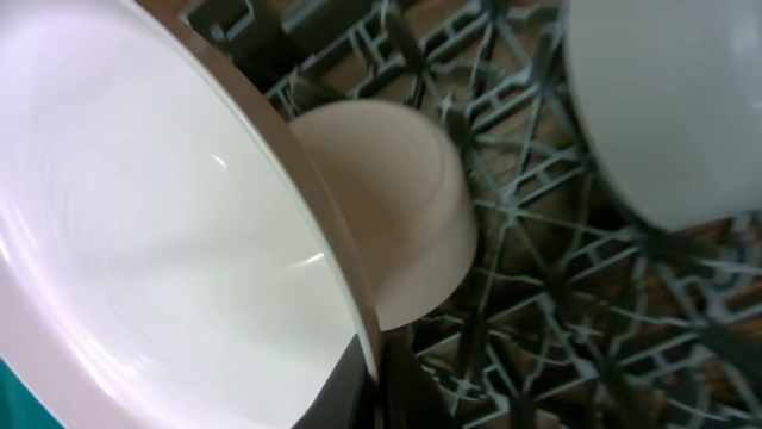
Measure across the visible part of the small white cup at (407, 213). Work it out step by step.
Physical size: about 9.8 cm
Edges: (357, 100), (446, 299)
Size in pixels = sqrt((446 - 357)^2 + (299 - 100)^2) = 218 px
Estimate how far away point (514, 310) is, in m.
0.23
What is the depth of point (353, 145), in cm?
16.7
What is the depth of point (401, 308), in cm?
16.4
